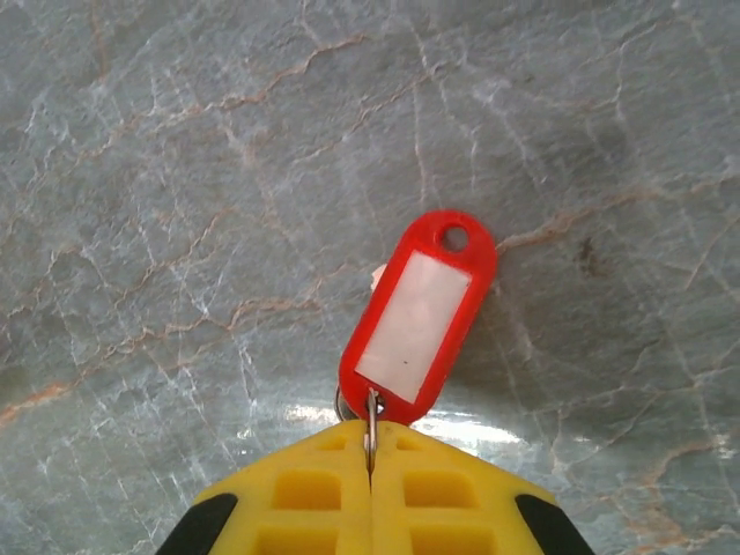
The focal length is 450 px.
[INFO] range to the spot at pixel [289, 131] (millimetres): 112
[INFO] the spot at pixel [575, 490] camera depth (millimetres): 103
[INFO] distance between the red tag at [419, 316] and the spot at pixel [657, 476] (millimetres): 62
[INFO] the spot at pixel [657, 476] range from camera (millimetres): 96
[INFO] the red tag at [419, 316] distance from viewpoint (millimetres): 94
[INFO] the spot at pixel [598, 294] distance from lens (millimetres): 94
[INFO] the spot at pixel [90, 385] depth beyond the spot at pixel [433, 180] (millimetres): 55
